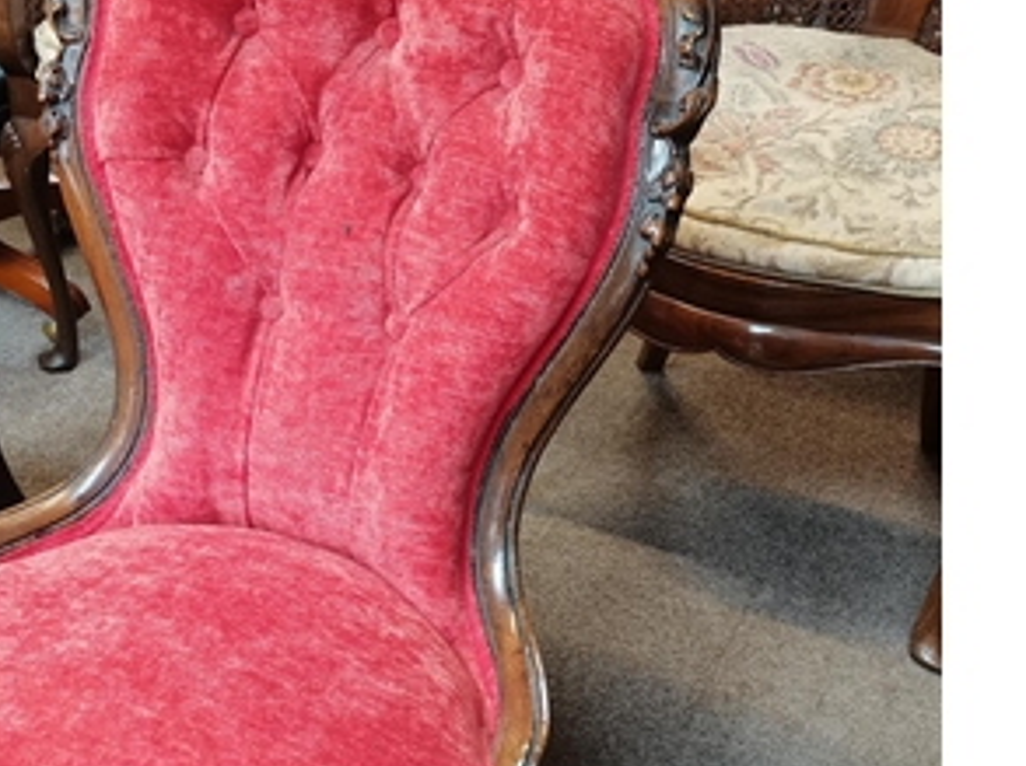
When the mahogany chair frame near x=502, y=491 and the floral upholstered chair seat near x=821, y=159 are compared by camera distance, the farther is the floral upholstered chair seat.
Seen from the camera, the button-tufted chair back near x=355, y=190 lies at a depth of 4.9 ft.
